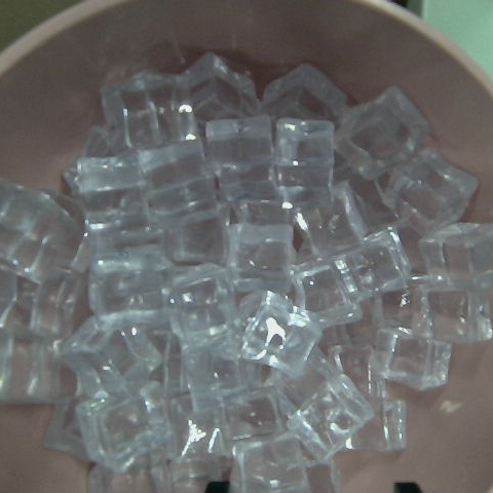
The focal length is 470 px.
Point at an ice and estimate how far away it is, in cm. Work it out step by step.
Location: (380, 133)
Edges: (343, 154), (418, 110)
Apparent size = √((418 − 343)² + (154 − 110)²) = 87 px
Actual size ≈ 2.9 cm
Depth = focal length × actual size ÷ apparent size = 470 × 2.9 ÷ 87 = 15.7 cm
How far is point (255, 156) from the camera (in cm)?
16.5
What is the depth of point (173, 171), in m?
0.16
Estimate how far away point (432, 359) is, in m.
0.19
